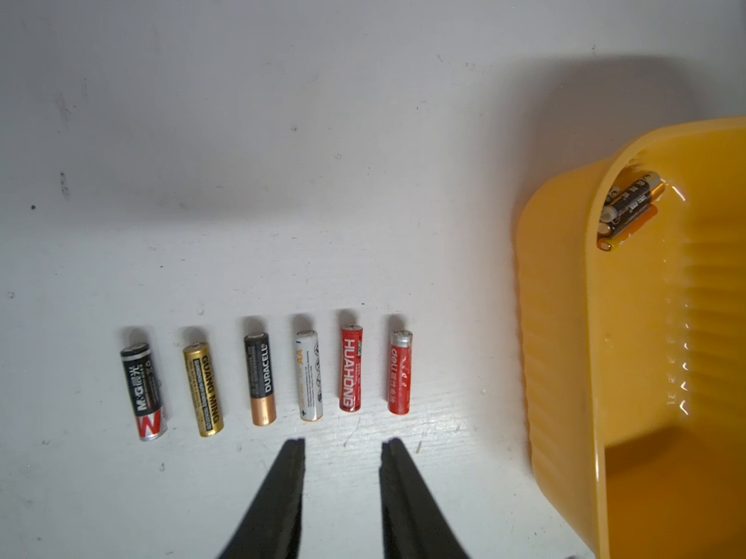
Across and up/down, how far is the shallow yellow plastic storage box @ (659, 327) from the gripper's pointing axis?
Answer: right by 23.5 centimeters / down by 5.1 centimeters
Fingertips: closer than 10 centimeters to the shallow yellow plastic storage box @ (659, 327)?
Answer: nope
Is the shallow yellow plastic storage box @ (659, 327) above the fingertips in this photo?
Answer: yep
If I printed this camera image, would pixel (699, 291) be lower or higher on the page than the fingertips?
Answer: higher
